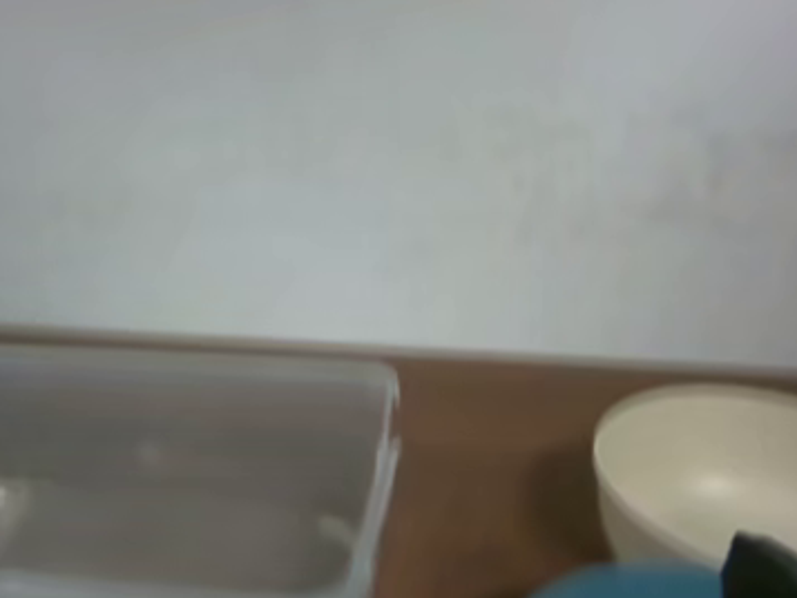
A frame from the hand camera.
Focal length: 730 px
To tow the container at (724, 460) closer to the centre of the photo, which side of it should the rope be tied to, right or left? left
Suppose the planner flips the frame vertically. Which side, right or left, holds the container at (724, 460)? right
